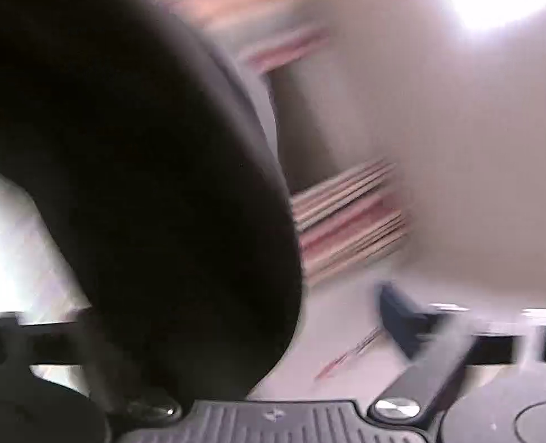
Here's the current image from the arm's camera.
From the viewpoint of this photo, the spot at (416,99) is 249.3cm away.
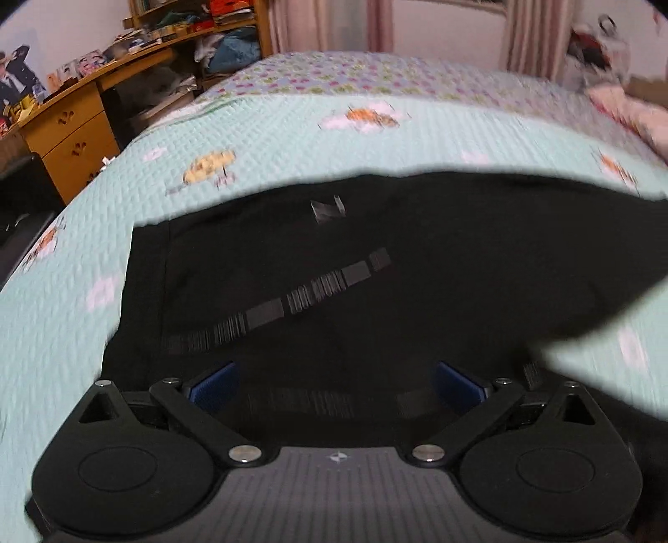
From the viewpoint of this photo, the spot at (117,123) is 104.0cm away.
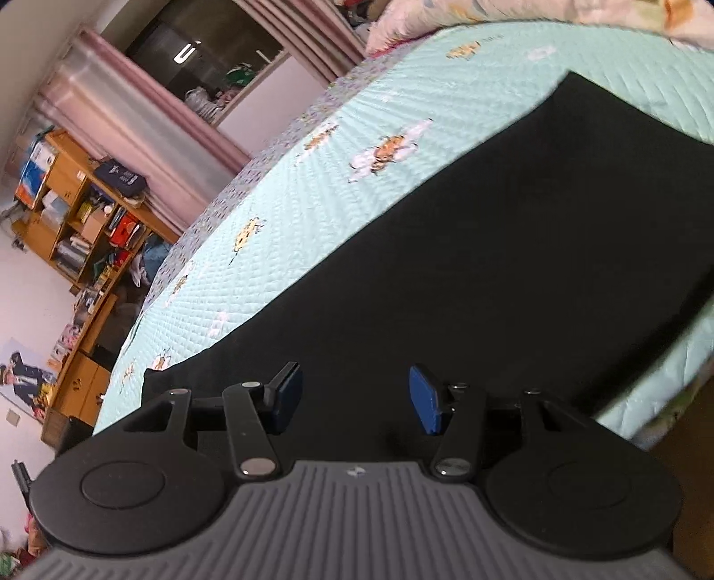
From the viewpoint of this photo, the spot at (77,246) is 194.1cm away.
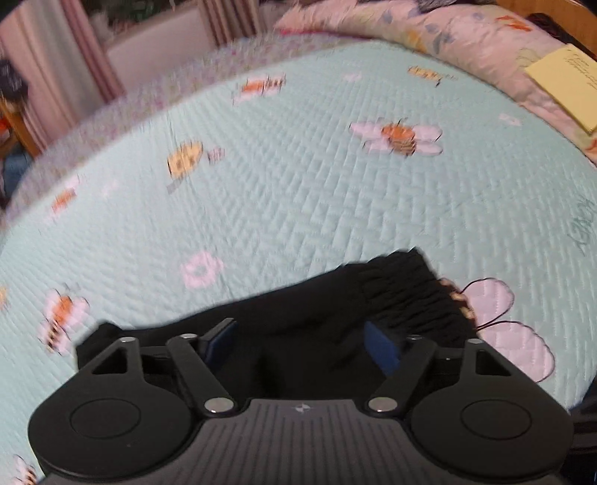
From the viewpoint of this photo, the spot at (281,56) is 78.3cm away.
